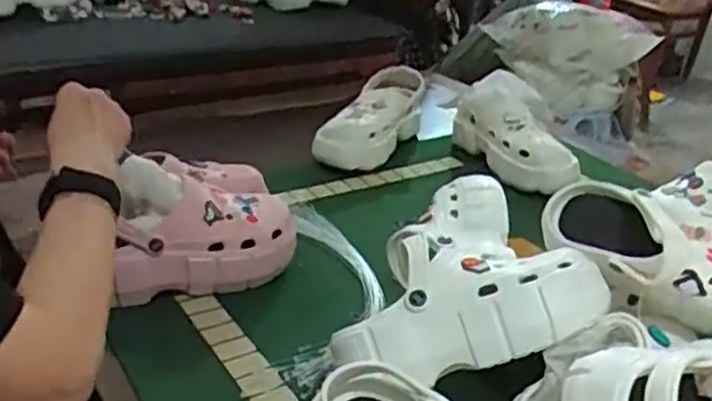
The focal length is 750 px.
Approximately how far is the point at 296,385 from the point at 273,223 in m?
0.218

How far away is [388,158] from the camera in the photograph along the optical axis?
1.190 meters

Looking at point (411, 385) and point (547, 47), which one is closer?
point (411, 385)

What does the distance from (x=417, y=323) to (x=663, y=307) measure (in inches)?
8.66

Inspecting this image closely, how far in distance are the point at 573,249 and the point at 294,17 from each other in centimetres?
137.1

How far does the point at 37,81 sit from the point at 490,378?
846 millimetres

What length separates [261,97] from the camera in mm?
1501

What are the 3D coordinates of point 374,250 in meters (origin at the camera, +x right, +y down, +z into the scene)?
(0.028, 0.075, 1.119)

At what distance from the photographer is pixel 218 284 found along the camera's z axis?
32.71 inches

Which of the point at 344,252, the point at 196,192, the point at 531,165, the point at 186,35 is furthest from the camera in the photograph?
the point at 186,35

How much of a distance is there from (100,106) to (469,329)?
40.6cm

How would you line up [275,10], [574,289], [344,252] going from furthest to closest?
[275,10], [344,252], [574,289]

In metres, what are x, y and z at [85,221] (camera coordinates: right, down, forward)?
(-0.239, 0.019, 0.673)

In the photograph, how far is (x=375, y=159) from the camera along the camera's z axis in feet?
3.896

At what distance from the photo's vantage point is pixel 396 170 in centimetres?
116.9

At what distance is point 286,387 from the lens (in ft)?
2.284

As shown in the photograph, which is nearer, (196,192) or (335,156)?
(196,192)

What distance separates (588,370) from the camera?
20.67 inches

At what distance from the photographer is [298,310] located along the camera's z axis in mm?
824

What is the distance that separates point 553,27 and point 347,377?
122.2cm

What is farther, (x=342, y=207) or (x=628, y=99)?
(x=628, y=99)

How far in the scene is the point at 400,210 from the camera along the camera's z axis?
1.102 metres

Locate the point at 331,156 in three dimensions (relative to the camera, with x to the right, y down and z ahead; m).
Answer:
(-0.037, -0.066, 1.145)
